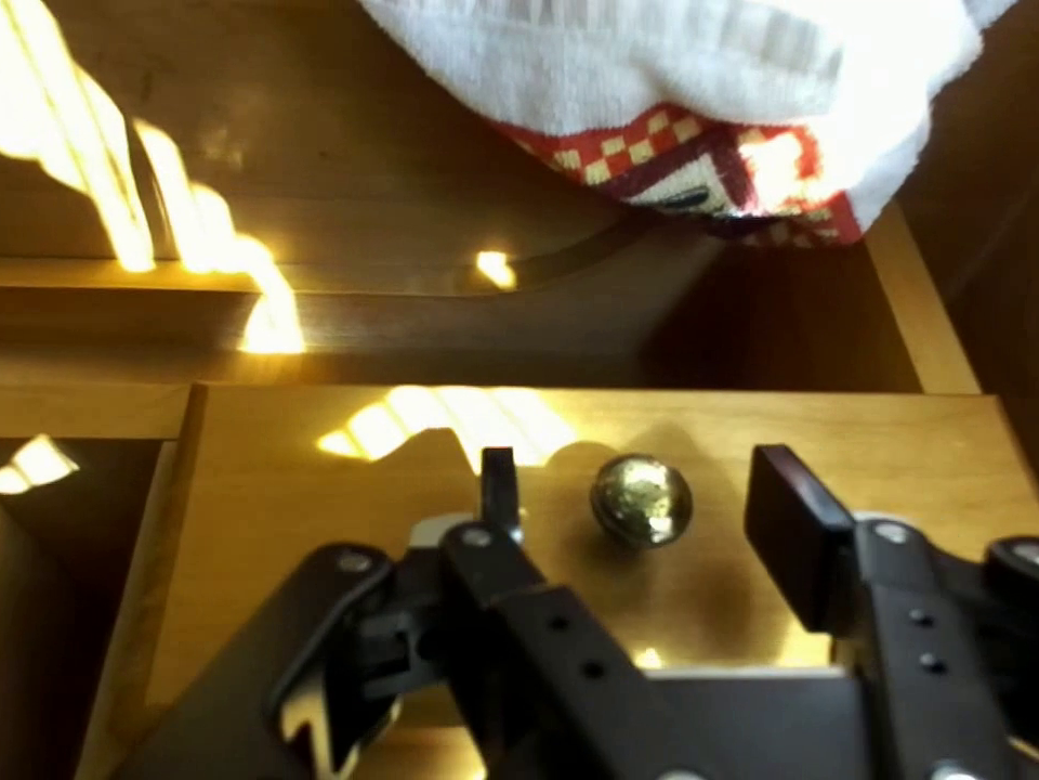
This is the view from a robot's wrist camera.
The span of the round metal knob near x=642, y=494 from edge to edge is 2.3cm.
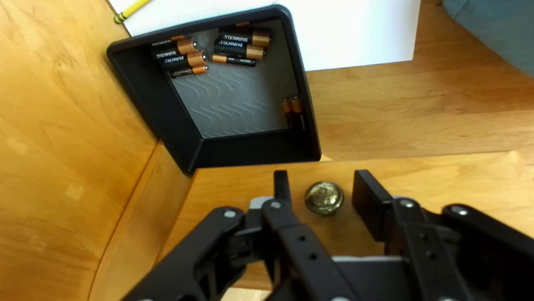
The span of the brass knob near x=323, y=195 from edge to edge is 2.1cm.
